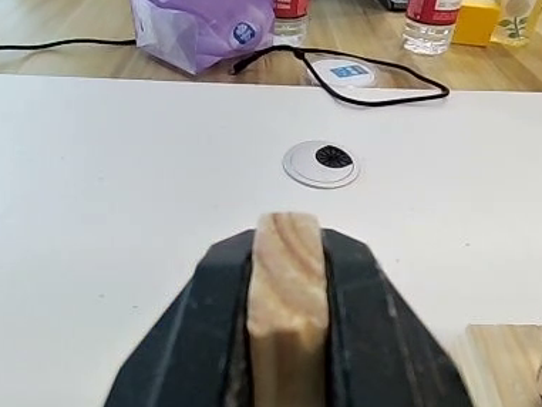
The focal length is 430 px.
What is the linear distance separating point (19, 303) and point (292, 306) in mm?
210

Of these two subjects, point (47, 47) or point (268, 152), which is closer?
point (268, 152)

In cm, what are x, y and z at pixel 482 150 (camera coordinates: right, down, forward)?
(17.4, -4.4, 35.1)

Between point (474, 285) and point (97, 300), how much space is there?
0.690ft

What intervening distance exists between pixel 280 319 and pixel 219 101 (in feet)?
1.119

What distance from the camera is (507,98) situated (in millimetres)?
413

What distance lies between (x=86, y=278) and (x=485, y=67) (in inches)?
19.12

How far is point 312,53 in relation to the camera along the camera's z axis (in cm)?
49.6

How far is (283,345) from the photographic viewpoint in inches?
2.60

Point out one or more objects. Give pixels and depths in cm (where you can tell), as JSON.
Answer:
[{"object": "round cable grommet", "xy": [322, 164]}, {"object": "short crossbar", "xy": [288, 318], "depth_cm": 6.7}]

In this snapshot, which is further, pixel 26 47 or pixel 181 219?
pixel 26 47

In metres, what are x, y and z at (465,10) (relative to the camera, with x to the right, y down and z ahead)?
(0.250, -0.248, 0.549)

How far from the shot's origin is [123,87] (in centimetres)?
39.5

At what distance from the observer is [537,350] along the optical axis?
19.1 centimetres

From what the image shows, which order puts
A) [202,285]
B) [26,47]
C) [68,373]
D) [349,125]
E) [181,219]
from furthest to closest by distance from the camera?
1. [26,47]
2. [349,125]
3. [181,219]
4. [68,373]
5. [202,285]

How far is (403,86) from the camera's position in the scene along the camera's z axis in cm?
44.0

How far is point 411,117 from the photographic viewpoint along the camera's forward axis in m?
0.382

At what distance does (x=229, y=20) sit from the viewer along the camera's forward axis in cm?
45.3
